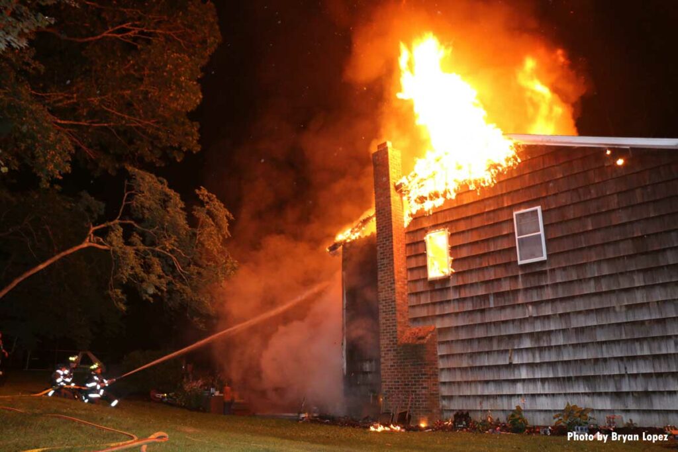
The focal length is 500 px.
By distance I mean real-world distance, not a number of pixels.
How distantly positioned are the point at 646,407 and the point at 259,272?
16199mm

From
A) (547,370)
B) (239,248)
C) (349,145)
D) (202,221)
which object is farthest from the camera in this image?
(239,248)

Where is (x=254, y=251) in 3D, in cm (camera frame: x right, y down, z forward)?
(-386, 118, 2289)

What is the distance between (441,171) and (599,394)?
5680 millimetres

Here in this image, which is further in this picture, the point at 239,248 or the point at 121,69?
the point at 239,248

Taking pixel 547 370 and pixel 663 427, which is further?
pixel 547 370

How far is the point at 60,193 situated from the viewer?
23.7 m

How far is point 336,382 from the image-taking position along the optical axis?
48.1 ft

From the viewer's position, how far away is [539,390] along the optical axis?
9.47 m

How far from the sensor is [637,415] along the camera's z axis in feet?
27.0

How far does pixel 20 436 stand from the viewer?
22.6 feet

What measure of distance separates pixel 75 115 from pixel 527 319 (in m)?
11.3

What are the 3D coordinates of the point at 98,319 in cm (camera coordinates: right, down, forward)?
(-1259, 493, 2628)

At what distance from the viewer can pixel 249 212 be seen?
25984 mm

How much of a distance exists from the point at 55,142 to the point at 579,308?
34.3 feet

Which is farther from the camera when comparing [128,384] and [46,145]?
[128,384]

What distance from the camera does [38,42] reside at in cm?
1155

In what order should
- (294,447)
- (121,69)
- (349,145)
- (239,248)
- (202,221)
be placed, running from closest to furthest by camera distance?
(294,447) → (121,69) → (202,221) → (349,145) → (239,248)

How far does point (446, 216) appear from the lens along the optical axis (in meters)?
11.7

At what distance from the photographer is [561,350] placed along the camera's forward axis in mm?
9297

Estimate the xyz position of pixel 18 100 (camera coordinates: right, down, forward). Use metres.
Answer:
(-5.78, -2.27, 9.03)

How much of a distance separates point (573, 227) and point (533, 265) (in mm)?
1028

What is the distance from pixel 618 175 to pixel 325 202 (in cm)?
1310
